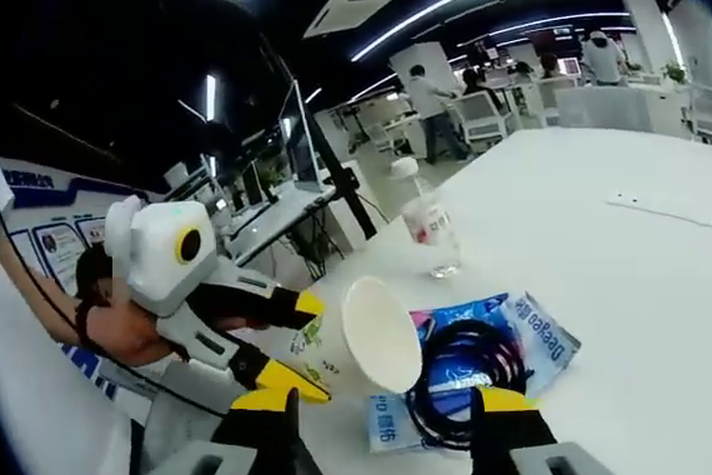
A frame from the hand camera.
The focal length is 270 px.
Question: To touch the paper cup, would the camera have to travel farther than the bottle at (427, 219) is from it?
Answer: No

Question: Would an on-camera flash light the bottle at (427, 219) more strongly than the paper cup?
Answer: No

